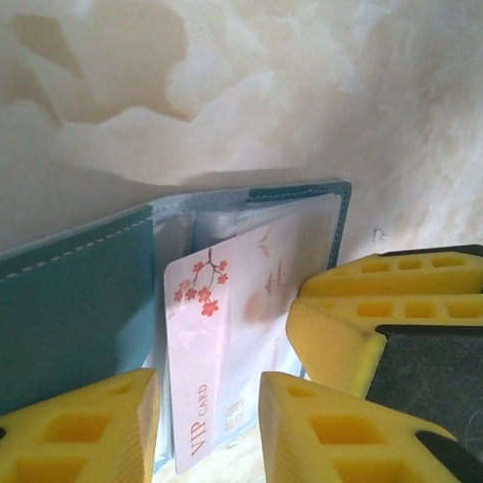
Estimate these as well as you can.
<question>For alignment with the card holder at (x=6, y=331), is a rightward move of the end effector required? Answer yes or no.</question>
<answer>no</answer>
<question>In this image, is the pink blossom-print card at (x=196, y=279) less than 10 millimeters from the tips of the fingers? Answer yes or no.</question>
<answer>no</answer>
